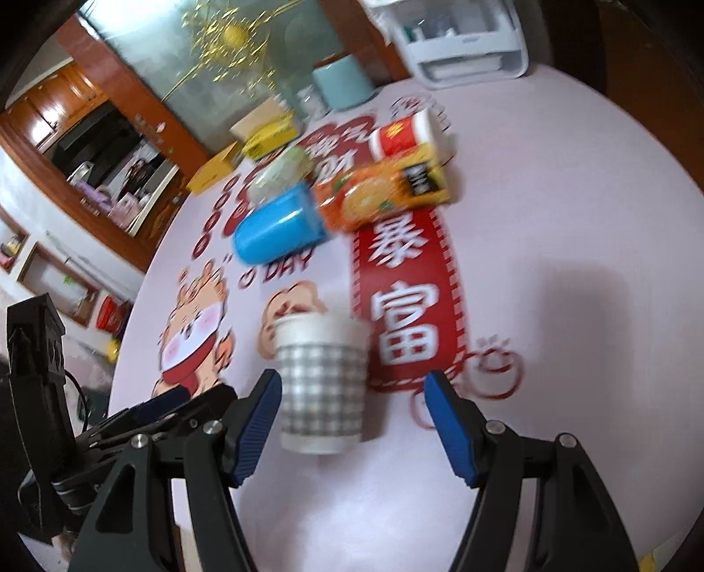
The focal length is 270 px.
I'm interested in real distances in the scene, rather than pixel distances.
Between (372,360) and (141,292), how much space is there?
0.658 metres

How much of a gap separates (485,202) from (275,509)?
1.132 ft

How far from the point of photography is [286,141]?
0.511 metres

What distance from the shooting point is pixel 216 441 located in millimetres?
69

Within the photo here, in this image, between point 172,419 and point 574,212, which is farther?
point 574,212

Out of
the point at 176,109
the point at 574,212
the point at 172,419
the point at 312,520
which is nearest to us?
the point at 172,419

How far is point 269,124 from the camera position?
0.504 meters

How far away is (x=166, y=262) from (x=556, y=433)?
731 mm

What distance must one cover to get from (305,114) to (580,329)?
2.338 feet

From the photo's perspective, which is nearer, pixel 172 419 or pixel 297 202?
pixel 172 419

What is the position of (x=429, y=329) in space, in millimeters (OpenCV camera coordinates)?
(59, 20, 200)

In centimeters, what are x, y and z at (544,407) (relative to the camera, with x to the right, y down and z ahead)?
(12.7, 6.9, 13.6)

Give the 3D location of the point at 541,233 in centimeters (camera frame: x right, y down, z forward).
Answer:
(16.7, -6.2, 19.0)

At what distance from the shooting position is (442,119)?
33.1cm

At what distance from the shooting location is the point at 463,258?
21.4 cm

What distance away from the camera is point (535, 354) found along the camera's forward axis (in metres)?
0.155

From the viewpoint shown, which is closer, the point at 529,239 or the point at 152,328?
the point at 529,239

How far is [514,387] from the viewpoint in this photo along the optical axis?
15.2cm

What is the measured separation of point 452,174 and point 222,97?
0.715 meters

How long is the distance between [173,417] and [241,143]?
799 millimetres

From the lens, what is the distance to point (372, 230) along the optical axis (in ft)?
0.899

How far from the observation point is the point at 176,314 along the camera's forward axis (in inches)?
15.11

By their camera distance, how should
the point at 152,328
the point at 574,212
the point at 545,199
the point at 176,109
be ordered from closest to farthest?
the point at 574,212, the point at 545,199, the point at 152,328, the point at 176,109
